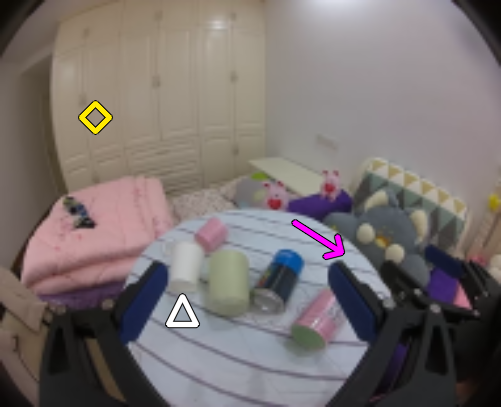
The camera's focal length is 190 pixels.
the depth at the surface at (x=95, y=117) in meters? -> 1.277 metres
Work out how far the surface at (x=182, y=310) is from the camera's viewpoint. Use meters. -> 0.300 metres
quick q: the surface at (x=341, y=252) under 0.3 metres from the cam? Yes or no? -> No
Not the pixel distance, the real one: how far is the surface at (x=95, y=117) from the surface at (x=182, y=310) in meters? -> 1.953 metres
